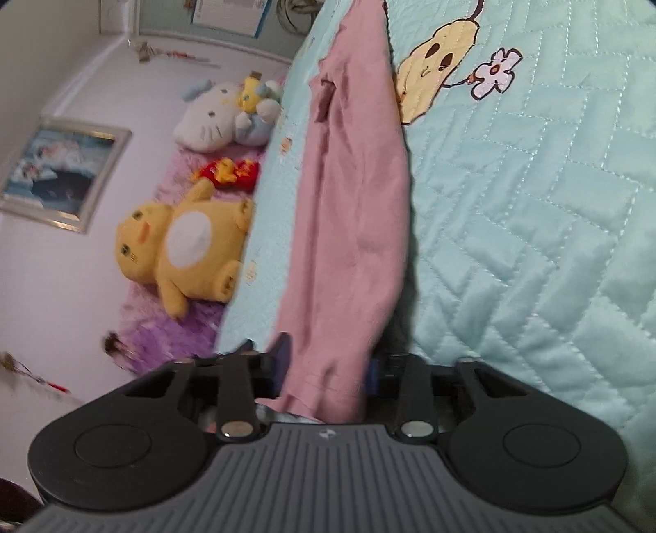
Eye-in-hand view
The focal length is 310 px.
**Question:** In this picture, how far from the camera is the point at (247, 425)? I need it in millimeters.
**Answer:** 59 mm

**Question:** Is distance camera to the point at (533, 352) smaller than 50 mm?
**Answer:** no

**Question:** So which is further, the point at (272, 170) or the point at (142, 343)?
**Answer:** the point at (142, 343)

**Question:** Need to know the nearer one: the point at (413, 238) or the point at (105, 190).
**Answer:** the point at (413, 238)

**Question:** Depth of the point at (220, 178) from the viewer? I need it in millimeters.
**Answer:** 1370 mm

